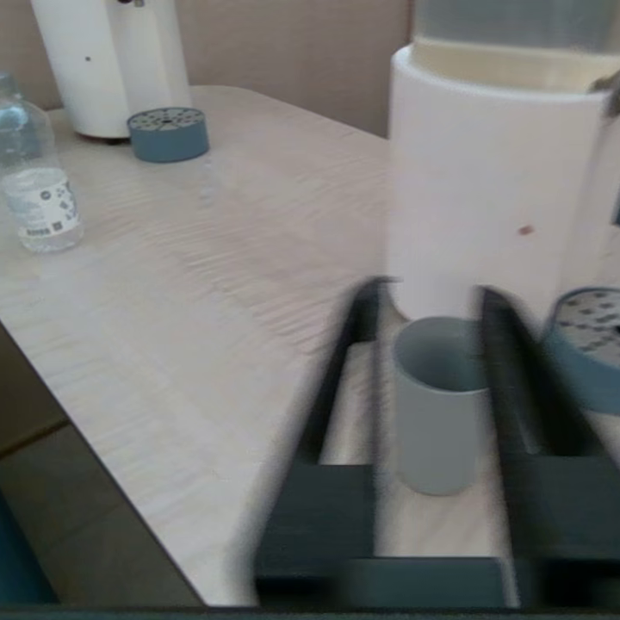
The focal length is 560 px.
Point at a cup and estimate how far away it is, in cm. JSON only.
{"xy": [439, 405], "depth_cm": 34.0}
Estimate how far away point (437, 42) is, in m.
0.432
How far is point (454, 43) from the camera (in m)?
0.422
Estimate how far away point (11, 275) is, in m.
0.643
